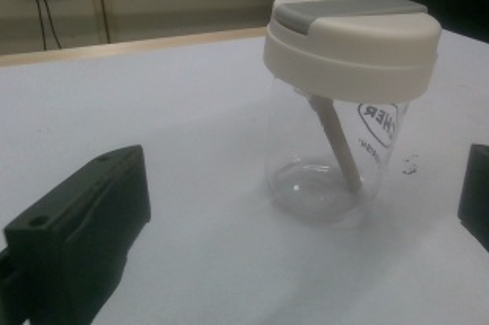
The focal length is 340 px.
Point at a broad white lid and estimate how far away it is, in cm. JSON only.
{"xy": [349, 49], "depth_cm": 13.2}
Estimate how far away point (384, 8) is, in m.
0.154
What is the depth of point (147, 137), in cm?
25.9
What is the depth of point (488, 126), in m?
0.320
